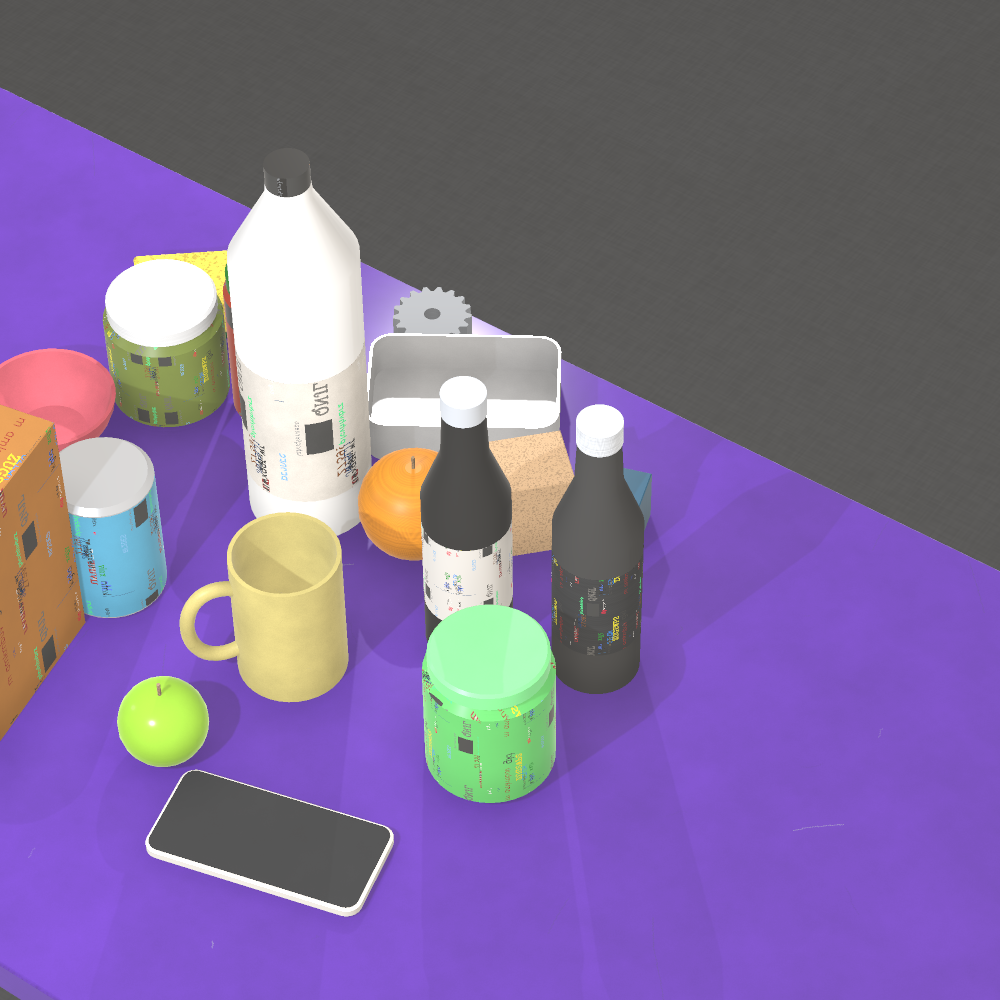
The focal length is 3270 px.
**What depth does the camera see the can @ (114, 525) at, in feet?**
7.1

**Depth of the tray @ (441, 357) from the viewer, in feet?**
7.9

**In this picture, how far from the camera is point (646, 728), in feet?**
7.1

